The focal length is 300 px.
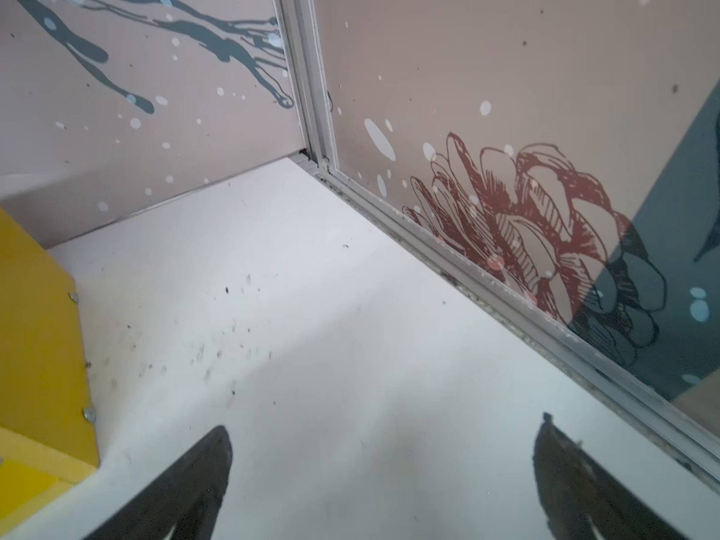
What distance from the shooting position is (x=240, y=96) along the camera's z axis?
42.3 centimetres

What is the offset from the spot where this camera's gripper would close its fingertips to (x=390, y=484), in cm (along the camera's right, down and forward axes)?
(1.2, 6.6, 7.9)

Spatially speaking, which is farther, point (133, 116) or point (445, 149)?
point (133, 116)

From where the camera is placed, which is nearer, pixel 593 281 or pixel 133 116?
pixel 593 281

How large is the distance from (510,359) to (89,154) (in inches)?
19.15

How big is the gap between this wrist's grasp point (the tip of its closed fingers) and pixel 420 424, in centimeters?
11.3

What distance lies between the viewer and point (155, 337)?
258mm

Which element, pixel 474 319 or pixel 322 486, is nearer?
pixel 322 486

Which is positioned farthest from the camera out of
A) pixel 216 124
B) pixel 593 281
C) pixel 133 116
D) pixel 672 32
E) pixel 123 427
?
pixel 216 124

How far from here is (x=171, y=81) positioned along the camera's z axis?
0.38m

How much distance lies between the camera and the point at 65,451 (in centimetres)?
18.0

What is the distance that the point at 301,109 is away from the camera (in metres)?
0.46

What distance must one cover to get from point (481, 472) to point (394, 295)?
0.442 ft

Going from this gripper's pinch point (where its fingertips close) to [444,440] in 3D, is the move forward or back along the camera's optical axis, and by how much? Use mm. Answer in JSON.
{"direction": "forward", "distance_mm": 91}

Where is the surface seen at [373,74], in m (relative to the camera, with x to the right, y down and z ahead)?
(0.016, -0.204, 0.337)

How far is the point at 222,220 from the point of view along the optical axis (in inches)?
14.35

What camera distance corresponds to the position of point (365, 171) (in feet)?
1.47

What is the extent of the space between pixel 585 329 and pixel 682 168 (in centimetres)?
14.5

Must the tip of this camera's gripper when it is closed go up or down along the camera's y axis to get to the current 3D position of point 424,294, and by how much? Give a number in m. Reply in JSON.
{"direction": "up", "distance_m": 0.029}

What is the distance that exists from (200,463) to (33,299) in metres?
0.24

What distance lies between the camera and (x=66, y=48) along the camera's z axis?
0.33 meters

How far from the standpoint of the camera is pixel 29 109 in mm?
333

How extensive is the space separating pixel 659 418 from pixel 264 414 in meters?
0.29

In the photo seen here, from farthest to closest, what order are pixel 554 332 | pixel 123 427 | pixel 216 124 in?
pixel 216 124 > pixel 554 332 > pixel 123 427

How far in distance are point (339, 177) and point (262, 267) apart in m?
0.25

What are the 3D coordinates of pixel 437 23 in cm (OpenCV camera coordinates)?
(6.4, -19.0, 24.3)

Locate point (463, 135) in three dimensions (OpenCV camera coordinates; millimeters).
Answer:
(97, -117, 274)
